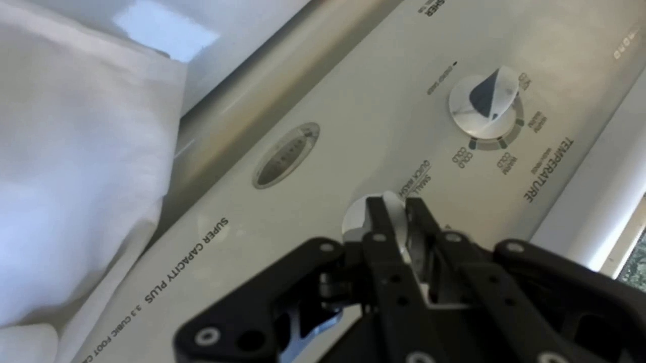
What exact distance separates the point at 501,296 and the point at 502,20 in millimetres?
209

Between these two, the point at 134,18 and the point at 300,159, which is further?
the point at 300,159

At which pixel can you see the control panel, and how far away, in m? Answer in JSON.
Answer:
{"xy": [374, 144], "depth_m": 0.207}

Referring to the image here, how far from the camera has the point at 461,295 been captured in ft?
0.33

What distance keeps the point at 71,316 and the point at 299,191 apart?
121mm

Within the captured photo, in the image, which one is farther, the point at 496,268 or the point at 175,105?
the point at 175,105

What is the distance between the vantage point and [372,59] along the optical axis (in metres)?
0.23

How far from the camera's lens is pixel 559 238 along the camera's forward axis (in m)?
0.19

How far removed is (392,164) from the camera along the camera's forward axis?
0.20 metres

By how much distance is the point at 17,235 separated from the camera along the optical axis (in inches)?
5.27

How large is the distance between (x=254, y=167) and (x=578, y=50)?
0.22 metres

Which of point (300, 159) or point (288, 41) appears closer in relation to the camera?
point (300, 159)

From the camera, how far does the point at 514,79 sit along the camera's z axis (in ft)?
0.63

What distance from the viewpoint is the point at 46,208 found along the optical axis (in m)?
0.14

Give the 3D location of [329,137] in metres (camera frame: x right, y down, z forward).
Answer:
(0.002, -0.025, 0.208)

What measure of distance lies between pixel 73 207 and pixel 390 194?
0.14 metres

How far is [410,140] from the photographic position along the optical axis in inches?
8.18

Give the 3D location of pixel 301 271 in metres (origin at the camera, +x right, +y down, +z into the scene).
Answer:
(-0.007, 0.026, 0.107)
